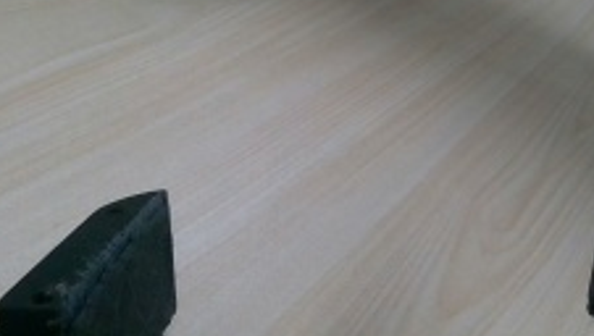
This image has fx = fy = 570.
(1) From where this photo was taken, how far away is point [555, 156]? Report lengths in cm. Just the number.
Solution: 26
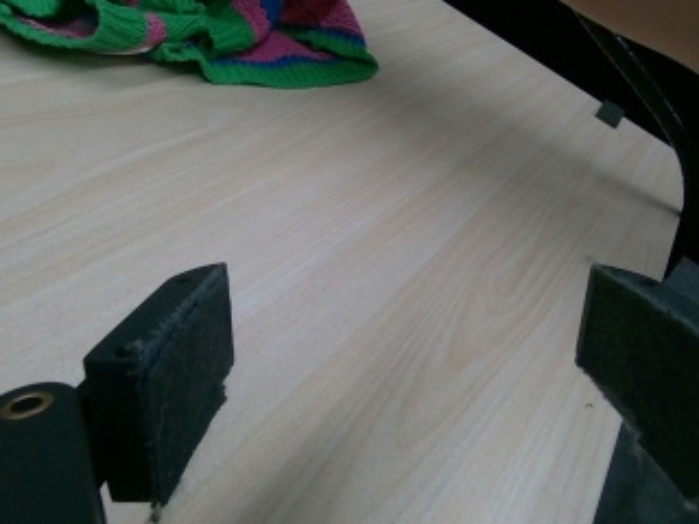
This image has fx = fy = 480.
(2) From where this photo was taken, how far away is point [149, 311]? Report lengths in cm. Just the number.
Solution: 8
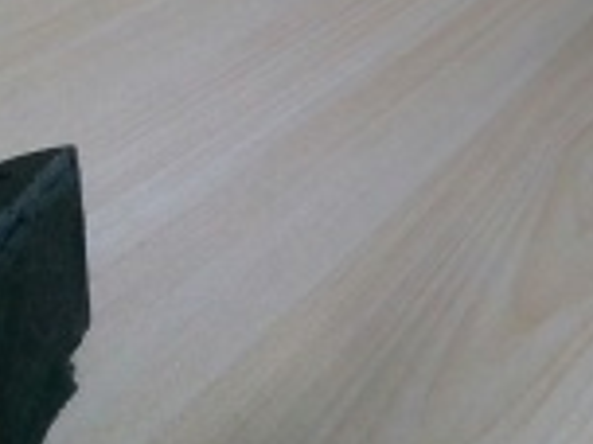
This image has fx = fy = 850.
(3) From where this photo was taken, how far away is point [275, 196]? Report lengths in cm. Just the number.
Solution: 19
